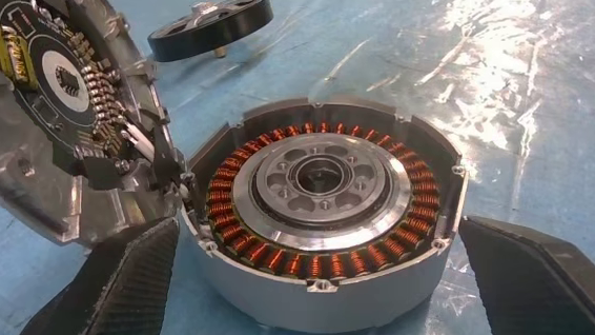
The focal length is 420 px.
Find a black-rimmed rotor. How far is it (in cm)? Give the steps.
Pixel: (211, 26)
Edges: (149, 44), (271, 7)
Size in the image = sqrt((271 - 149)**2 + (44 - 7)**2) = 127 px
Physical size ~ 7.6 cm
Distance = focal length * physical size / size in the image = 420 * 7.6 / 127 = 25.1 cm
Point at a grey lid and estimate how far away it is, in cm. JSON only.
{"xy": [37, 96], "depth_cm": 9.6}
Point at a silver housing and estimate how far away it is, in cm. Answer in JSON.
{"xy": [324, 215], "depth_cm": 12.1}
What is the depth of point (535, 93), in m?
0.207
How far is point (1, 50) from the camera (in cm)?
8.9
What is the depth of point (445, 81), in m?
0.223
